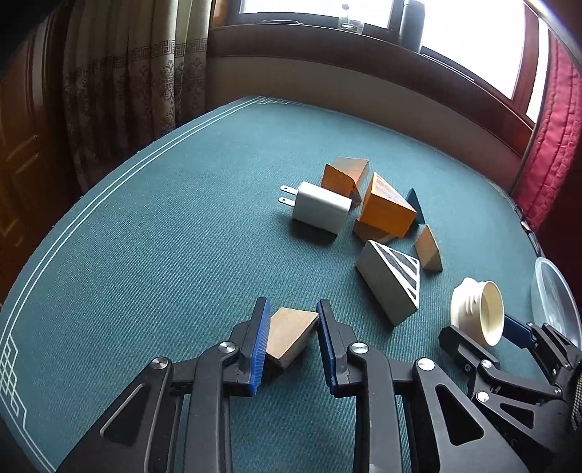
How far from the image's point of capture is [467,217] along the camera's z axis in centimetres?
25.0

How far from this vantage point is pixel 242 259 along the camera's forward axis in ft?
0.516

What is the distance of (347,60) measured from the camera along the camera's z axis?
415 millimetres

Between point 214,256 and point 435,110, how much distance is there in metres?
0.630

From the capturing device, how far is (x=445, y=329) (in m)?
0.120

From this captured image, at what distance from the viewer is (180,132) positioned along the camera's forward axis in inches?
11.58

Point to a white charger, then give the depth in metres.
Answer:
(320, 211), 0.173 metres

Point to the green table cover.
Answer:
(164, 237)

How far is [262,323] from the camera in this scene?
9.8 cm

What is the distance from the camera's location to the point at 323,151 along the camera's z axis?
11.46 inches

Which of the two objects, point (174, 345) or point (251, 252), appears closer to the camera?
point (174, 345)

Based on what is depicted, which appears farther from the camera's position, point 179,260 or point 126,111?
point 126,111

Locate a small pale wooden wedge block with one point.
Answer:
[291, 337]

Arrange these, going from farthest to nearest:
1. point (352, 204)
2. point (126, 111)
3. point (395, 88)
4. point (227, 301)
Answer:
point (126, 111) > point (395, 88) > point (352, 204) > point (227, 301)

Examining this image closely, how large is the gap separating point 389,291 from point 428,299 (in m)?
0.053

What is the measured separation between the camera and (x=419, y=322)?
140 mm

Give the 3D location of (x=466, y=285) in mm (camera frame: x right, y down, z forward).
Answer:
(135, 30, 132)

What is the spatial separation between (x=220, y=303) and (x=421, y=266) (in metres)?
0.169

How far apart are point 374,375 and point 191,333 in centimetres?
10.3

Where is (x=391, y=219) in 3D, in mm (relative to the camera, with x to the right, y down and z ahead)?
(81, -21, 168)
